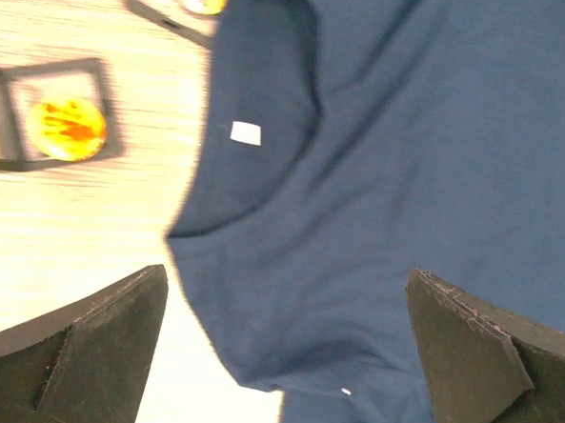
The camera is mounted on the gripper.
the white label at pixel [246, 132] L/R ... left
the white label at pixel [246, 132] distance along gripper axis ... 175 millimeters
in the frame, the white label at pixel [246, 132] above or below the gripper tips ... above
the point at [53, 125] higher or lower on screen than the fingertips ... higher
